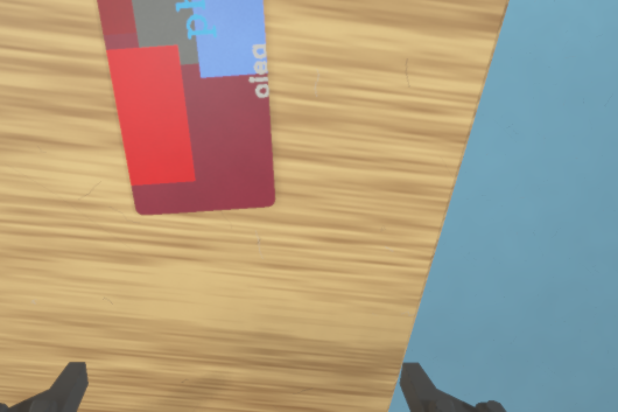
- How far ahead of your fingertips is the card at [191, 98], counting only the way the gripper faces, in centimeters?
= 4.3
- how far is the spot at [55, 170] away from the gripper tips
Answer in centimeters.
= 10.1
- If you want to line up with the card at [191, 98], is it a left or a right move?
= left
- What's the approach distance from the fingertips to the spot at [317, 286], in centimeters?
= 4.5
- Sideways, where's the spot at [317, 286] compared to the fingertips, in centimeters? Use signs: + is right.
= 3.0
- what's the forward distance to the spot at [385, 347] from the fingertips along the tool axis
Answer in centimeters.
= 4.5
